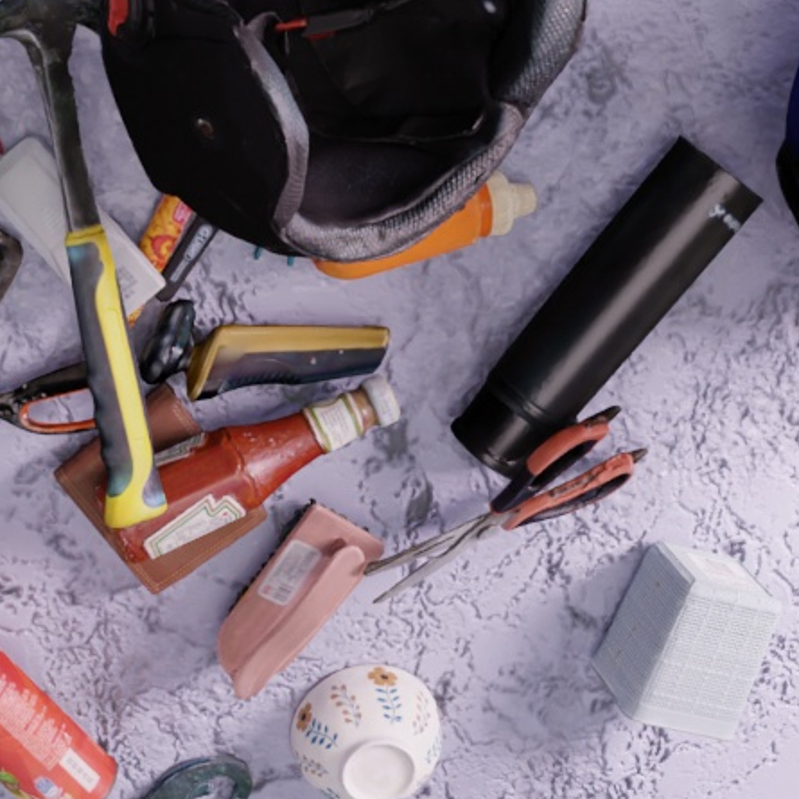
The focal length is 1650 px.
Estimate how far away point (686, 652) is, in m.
1.15
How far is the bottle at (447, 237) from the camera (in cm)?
104.4
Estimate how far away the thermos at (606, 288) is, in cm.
109.3
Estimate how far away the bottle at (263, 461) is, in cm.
107.7
